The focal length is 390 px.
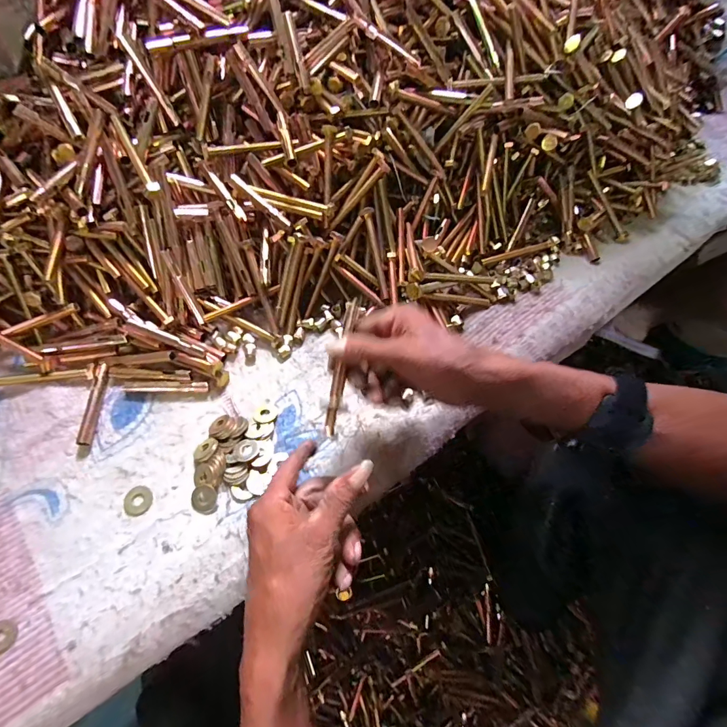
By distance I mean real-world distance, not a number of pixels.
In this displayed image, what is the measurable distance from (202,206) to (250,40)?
0.632 ft

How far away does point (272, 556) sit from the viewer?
10.45 inches

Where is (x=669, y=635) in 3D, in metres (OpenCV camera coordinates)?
(0.264, 0.235, 0.344)

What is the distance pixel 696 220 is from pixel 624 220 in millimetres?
99

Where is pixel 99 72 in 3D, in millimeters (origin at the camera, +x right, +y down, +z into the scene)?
(-279, -307, 411)

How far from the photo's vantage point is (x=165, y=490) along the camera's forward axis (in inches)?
14.63

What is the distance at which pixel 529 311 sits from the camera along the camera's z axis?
469mm

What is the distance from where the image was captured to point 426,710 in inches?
25.59

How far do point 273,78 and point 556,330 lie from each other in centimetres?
43.5

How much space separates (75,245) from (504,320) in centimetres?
48.2

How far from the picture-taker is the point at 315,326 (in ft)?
1.507

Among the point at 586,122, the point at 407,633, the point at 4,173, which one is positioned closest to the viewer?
the point at 4,173

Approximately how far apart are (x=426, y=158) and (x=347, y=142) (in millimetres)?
101

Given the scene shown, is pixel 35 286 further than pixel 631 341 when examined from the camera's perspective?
No

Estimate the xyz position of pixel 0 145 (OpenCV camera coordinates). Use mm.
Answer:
(-383, -230, 412)

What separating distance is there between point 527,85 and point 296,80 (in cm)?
26.4

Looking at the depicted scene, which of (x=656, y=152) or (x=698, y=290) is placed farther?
(x=698, y=290)

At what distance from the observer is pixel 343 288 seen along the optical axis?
469 mm

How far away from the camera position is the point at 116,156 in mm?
406

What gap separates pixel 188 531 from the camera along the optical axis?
0.354m

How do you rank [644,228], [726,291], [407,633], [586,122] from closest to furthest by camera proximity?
[586,122]
[644,228]
[407,633]
[726,291]

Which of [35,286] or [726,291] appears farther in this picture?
[726,291]

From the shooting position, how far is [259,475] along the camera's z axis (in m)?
0.376
